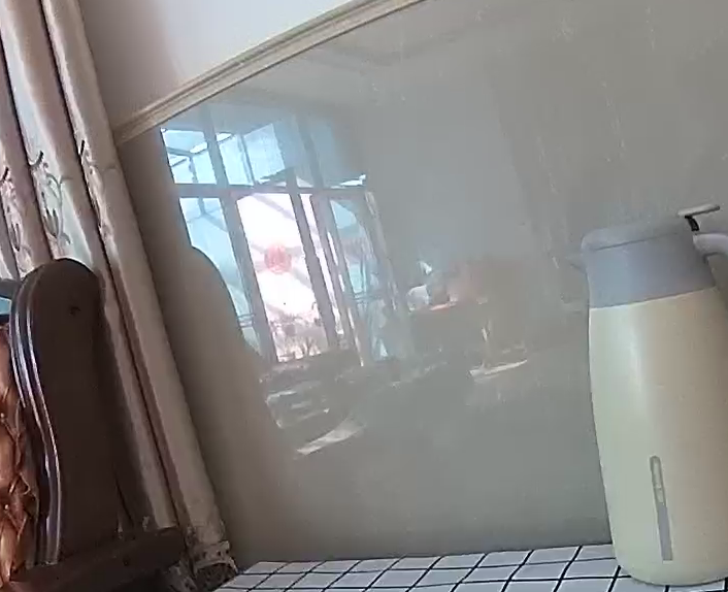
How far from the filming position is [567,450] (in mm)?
692

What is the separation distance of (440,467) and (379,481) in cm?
7.4

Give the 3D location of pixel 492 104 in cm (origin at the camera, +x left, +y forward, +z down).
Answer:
(-12.0, 70.8, -18.4)

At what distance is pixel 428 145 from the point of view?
0.743 m

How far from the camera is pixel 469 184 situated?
0.725 m

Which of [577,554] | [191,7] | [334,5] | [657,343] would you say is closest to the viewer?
[657,343]

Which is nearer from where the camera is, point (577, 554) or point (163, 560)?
point (577, 554)

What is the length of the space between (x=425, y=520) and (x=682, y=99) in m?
0.485

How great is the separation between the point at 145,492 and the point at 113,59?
56.2cm

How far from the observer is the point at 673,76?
0.624 metres

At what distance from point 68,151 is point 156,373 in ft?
0.991

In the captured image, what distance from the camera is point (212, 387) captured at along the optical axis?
35.08 inches

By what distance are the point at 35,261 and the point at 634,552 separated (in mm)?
758

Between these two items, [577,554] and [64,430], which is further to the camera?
[64,430]

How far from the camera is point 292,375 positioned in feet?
2.749

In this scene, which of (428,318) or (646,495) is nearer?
(646,495)

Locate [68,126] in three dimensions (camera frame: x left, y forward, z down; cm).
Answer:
(35.9, 90.0, -22.5)

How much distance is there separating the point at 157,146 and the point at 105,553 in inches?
18.89

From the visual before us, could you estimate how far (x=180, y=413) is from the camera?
0.876 m

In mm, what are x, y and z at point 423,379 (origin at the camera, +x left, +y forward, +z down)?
(-59, 761, 82)

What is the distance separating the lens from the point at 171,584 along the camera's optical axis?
33.43 inches

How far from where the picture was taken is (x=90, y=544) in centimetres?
78.0

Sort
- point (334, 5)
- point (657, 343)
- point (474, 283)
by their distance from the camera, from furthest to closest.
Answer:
1. point (334, 5)
2. point (474, 283)
3. point (657, 343)
